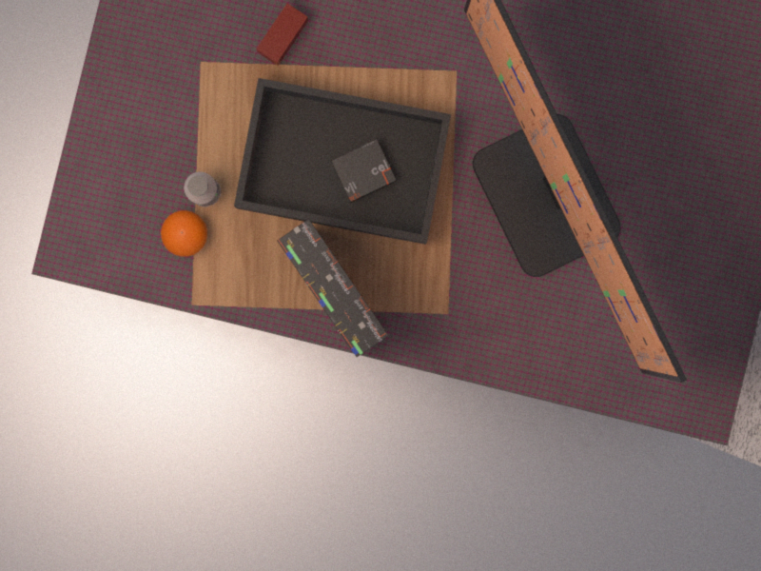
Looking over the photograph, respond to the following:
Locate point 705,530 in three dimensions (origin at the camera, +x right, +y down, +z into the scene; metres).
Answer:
(0.609, 0.459, 3.680)

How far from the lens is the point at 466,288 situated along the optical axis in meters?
3.07

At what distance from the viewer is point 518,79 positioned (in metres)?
2.69

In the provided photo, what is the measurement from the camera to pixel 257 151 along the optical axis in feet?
10.06

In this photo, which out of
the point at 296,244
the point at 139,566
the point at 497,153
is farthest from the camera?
the point at 139,566

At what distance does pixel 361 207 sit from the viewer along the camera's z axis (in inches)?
120.78

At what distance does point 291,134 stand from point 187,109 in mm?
167

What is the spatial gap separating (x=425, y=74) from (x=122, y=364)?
0.95m

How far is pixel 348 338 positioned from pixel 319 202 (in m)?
0.36

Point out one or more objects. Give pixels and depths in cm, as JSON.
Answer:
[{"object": "block", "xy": [282, 34], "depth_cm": 302.8}, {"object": "box", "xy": [332, 287], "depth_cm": 277.8}]

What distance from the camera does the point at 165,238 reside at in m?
3.01

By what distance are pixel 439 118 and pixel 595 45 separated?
28.6 centimetres

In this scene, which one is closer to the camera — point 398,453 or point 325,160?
point 325,160

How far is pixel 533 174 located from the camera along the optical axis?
3.06 metres

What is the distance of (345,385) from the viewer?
367.9 cm

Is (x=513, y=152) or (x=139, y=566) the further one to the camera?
(x=139, y=566)

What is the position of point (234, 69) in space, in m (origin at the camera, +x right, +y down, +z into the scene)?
(-0.228, -0.337, 3.072)

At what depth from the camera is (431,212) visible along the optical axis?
9.830 ft
